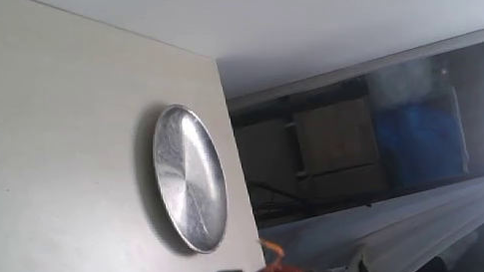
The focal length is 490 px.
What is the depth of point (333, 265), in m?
2.252
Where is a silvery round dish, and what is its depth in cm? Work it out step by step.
Pixel: (189, 172)
Endpoints: (170, 106), (210, 251)
Span in the image = √((210 − 170)² + (251 − 106)²) = 150 px
True span ≈ 20.2 cm
Distance from the camera = focal length × true span / span in the image = 490 × 20.2 / 150 = 66.0 cm
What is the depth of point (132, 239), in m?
0.517
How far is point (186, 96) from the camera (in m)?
0.735
